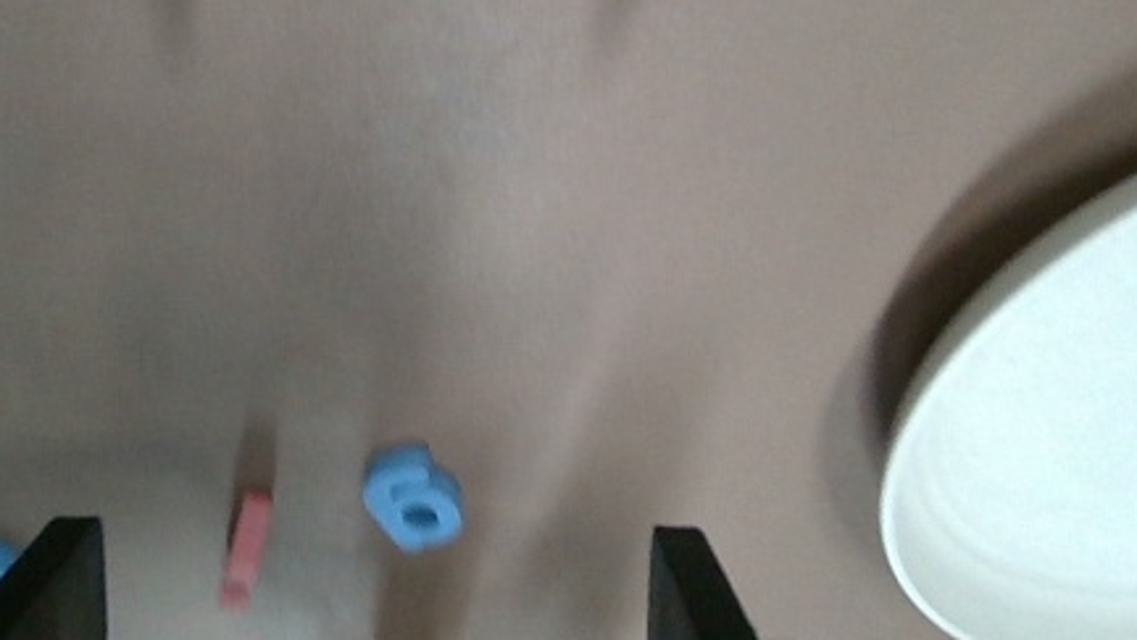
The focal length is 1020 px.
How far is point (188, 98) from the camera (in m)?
0.224
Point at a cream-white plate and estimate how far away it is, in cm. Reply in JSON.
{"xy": [1106, 454], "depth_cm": 27.0}
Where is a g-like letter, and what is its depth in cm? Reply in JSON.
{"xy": [411, 493], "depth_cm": 28.6}
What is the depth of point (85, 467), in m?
0.296
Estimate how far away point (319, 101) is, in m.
0.224
